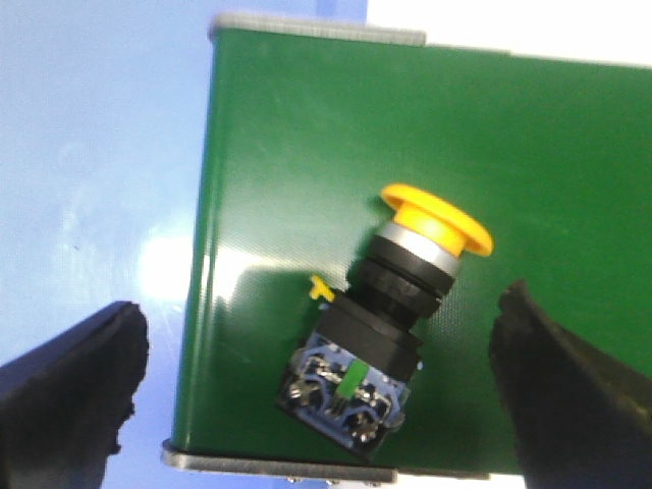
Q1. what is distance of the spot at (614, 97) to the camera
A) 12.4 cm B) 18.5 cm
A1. B

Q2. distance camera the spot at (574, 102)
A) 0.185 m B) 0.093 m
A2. A

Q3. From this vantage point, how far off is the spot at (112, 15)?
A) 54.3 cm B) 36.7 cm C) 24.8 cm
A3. C

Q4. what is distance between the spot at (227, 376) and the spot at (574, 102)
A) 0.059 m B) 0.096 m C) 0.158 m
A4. C

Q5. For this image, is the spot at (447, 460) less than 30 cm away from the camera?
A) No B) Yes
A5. B

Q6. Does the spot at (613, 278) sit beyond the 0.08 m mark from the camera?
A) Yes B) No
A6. A

